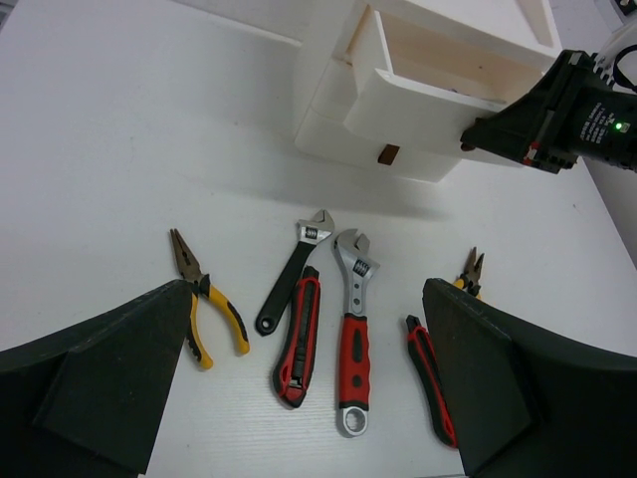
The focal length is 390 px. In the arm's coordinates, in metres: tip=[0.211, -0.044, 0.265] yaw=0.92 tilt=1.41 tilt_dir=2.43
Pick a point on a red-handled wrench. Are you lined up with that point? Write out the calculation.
Red-handled wrench: at (359, 268)
Where the gripper would land if lowered straight down: (218, 394)
Error right in the image ≈ 0.158 m
Error up in the image ≈ 0.161 m
Image right, in the arm's axes = (cos(yaw), sin(yaw)) = (cos(0.92), sin(0.92)) = (0.606, 0.796)
Image up, in the arm's axes = (-sin(yaw), cos(yaw)) = (-0.796, 0.606)
Move = error right × image right + error up × image up = 0.158 × (0.606, 0.796) + 0.161 × (-0.796, 0.606) = (-0.032, 0.223) m
New position = tip + move = (0.211, -0.044) + (-0.032, 0.223) = (0.179, 0.179) m
Distance to move = √((-0.032)² + 0.223²) = 0.225 m
Lined up (within 0.02 m)? 0.225 ≥ 0.02, so no
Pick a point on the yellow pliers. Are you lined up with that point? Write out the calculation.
Yellow pliers: at (186, 263)
Where the gripper would land if lowered straight down: (218, 394)
Error right in the image ≈ -0.051 m
Error up in the image ≈ 0.132 m
Image right, in the arm's axes = (cos(yaw), sin(yaw)) = (cos(0.92), sin(0.92)) = (0.606, 0.796)
Image up, in the arm's axes = (-sin(yaw), cos(yaw)) = (-0.796, 0.606)
Move = error right × image right + error up × image up = -0.051 × (0.606, 0.796) + 0.132 × (-0.796, 0.606) = (-0.136, 0.039) m
New position = tip + move = (0.211, -0.044) + (-0.136, 0.039) = (0.075, -0.005) m
Distance to move = √((-0.136)² + 0.039²) = 0.141 m
Lined up (within 0.02 m)? 0.141 ≥ 0.02, so no
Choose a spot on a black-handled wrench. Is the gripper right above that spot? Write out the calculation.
Black-handled wrench: at (315, 229)
Where the gripper would land if lowered straight down: (218, 394)
Error right in the image ≈ 0.098 m
Error up in the image ≈ 0.207 m
Image right, in the arm's axes = (cos(yaw), sin(yaw)) = (cos(0.92), sin(0.92)) = (0.606, 0.796)
Image up, in the arm's axes = (-sin(yaw), cos(yaw)) = (-0.796, 0.606)
Move = error right × image right + error up × image up = 0.098 × (0.606, 0.796) + 0.207 × (-0.796, 0.606) = (-0.105, 0.203) m
New position = tip + move = (0.211, -0.044) + (-0.105, 0.203) = (0.106, 0.159) m
Distance to move = √((-0.105)² + 0.203²) = 0.229 m
Lined up (within 0.02 m)? 0.229 ≥ 0.02, so no
